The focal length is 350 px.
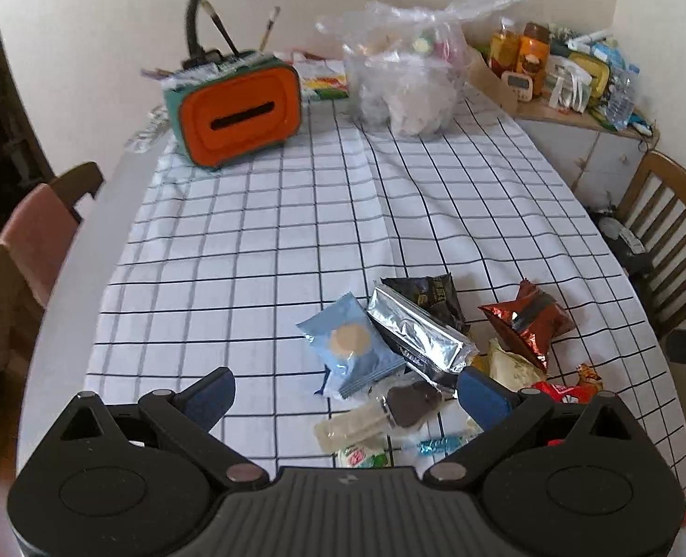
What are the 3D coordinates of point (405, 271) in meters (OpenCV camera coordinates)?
(0.069, -0.008, 0.377)

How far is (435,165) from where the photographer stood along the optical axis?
1.665ft

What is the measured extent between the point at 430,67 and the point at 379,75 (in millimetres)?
81

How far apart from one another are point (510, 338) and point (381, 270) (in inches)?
6.08

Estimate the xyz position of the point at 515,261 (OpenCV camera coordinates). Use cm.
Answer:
(21.0, -2.1, 38.8)

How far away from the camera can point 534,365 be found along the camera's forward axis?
0.271m

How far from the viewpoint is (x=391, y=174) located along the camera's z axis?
47.7cm

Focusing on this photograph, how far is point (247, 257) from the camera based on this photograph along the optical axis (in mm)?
390

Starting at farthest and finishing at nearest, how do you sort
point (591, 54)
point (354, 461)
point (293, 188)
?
point (591, 54), point (293, 188), point (354, 461)

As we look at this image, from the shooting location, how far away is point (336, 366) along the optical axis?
0.909 ft

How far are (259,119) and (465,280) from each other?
0.365m

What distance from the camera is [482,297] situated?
13.99 inches

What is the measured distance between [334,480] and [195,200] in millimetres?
473

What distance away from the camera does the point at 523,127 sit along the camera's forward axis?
63.2 cm

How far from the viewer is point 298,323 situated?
12.16 inches

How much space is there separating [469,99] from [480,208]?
15.31 inches

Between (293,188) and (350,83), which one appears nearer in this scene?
(293,188)

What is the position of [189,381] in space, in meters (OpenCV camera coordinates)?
(-0.145, 0.097, 0.297)

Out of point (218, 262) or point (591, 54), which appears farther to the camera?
point (591, 54)

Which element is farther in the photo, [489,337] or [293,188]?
[293,188]

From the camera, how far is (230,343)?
32.3cm

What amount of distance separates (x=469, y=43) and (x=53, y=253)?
1.050m

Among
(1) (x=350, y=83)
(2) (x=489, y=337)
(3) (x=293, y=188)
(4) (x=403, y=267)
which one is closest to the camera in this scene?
(2) (x=489, y=337)
